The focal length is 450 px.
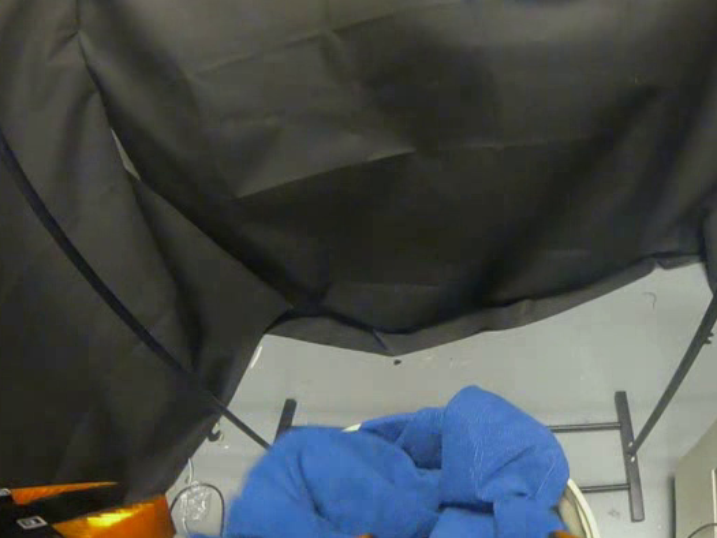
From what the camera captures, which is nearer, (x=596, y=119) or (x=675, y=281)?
(x=596, y=119)

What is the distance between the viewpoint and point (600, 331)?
901 millimetres

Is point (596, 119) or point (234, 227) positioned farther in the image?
point (234, 227)

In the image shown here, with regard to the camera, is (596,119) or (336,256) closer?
(596,119)

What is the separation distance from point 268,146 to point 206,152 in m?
0.138

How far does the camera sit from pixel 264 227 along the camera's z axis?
0.933 meters

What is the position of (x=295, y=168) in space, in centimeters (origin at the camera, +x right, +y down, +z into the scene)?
(-13.1, -22.7, 84.6)

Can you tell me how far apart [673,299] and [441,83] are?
810 mm

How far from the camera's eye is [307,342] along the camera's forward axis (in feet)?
3.808

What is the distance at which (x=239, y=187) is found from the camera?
2.906ft

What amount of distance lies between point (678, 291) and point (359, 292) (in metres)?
0.810

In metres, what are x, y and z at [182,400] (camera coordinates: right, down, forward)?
(-0.510, 0.380, 1.103)

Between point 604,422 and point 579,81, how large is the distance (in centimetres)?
78.6

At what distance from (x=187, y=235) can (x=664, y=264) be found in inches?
47.56

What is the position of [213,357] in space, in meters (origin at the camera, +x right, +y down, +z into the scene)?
(-0.397, 0.246, 1.111)

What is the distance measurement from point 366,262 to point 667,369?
732mm

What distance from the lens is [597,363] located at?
84.4cm

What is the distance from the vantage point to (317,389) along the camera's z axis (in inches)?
41.23

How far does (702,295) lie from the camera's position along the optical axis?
86.9 centimetres

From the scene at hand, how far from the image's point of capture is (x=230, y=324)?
1.109m

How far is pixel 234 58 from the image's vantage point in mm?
755
